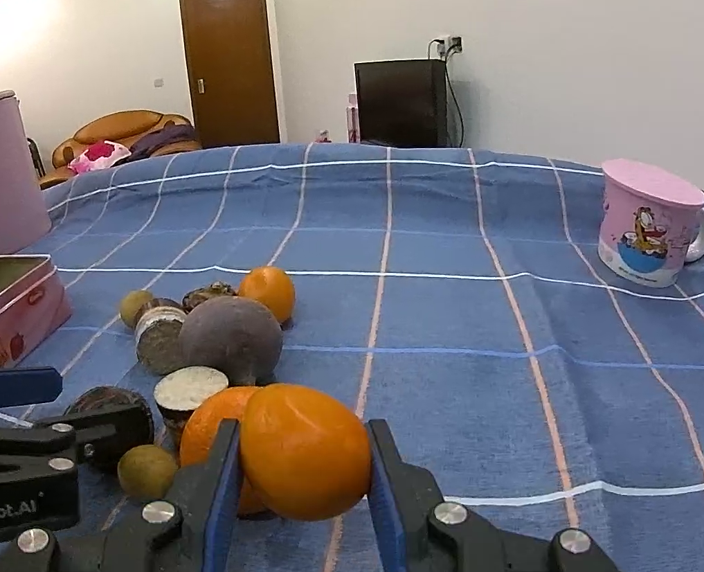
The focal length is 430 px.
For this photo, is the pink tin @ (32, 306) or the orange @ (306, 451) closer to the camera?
the orange

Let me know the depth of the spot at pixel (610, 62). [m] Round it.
about 0.88 m

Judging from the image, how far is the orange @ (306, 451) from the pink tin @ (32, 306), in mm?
about 255 mm

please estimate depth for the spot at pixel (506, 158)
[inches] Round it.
about 16 in

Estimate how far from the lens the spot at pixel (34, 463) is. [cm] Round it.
about 8 cm

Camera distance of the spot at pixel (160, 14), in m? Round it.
about 3.34 m

